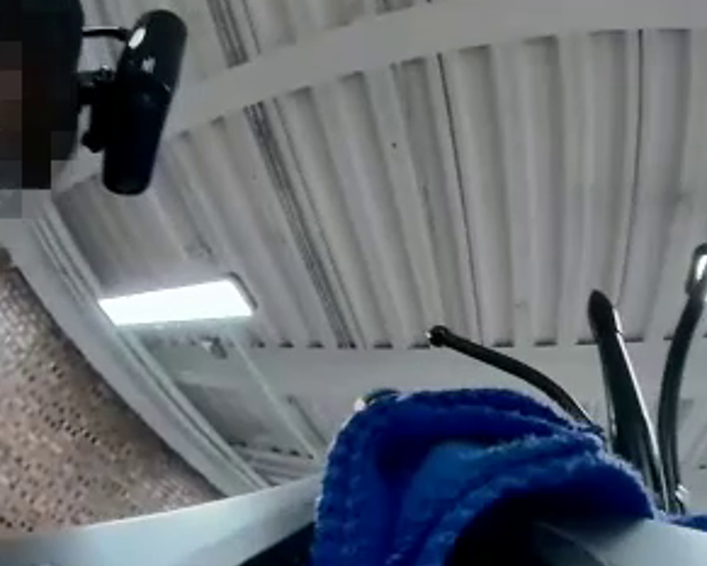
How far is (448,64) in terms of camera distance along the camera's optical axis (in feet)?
4.153

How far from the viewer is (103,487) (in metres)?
2.531

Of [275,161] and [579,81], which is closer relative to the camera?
[579,81]

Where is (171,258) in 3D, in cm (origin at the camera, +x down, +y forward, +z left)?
(-17.1, 249.0, 127.5)

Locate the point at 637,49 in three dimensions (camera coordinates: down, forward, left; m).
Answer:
(-0.862, 0.953, -0.988)

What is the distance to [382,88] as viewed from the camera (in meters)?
1.412

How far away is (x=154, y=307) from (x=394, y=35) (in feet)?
5.269

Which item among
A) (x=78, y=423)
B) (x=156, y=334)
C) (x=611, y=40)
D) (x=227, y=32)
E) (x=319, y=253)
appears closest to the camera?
(x=611, y=40)

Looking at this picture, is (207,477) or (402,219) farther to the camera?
(207,477)

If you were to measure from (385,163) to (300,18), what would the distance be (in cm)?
72.5

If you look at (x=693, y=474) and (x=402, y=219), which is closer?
(x=402, y=219)

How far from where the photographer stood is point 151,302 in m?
1.751

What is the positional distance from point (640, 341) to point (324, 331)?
6.342ft

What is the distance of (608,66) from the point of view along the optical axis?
3.406ft

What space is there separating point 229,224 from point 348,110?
1017 millimetres

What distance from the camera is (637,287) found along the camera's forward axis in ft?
4.864

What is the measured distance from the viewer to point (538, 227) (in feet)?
4.961

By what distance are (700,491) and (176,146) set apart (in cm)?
462.8

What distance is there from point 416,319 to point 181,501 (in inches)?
118.38

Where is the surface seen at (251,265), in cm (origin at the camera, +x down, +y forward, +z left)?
(-10.6, 227.9, 63.5)

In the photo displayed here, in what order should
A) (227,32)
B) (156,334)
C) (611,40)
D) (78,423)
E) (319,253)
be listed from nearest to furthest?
(611,40) → (227,32) → (319,253) → (78,423) → (156,334)

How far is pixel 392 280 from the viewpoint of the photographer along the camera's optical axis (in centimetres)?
199.2

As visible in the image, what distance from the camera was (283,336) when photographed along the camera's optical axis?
8.477 ft
